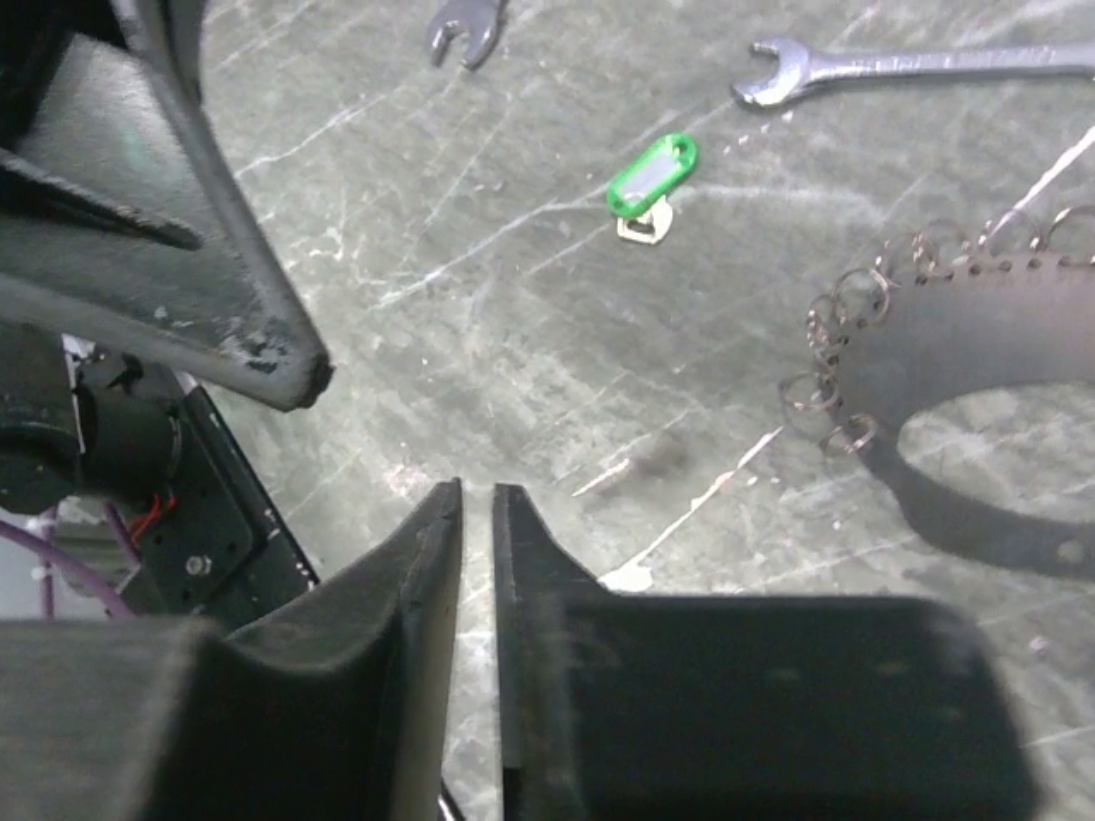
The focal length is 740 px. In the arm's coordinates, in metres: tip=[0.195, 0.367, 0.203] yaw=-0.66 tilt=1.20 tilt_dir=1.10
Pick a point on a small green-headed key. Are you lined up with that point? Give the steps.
Small green-headed key: pixel (651, 175)
Where the gripper would land if lowered vertically: (687, 565)
Error right in the picture ≈ -0.003 m
Error up in the picture ≈ 0.182 m
Picture right, in the arm's axes = (cos(yaw), sin(yaw)) = (cos(-0.66), sin(-0.66)) = (0.790, -0.613)
Picture up, in the arm's axes = (-sin(yaw), cos(yaw)) = (0.613, 0.790)
Move = error right × picture right + error up × picture up = -0.003 × (0.790, -0.613) + 0.182 × (0.613, 0.790) = (0.109, 0.146) m
Goal = tip + move = (0.195, 0.367) + (0.109, 0.146) = (0.304, 0.513) m
Distance to move = √(0.109² + 0.146²) = 0.182 m
Lined up (within 0.02 m)? 0.182 ≥ 0.02, so no
